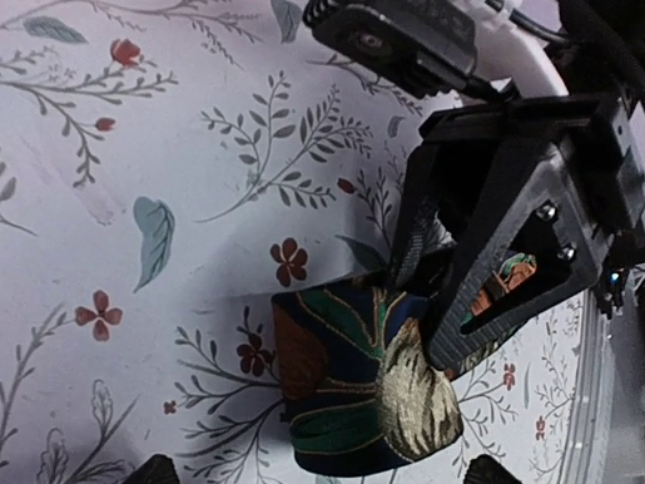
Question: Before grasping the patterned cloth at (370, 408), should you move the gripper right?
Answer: Yes

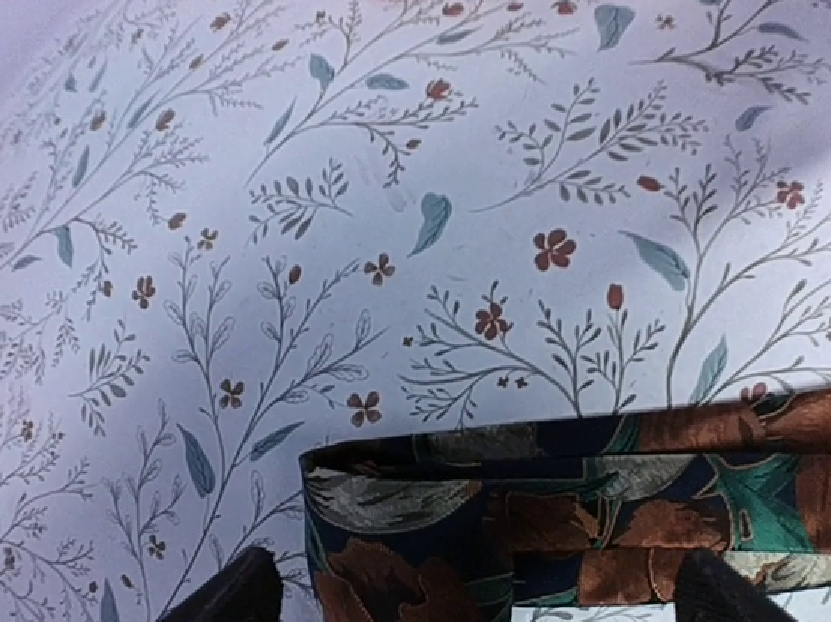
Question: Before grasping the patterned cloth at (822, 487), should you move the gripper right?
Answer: Yes

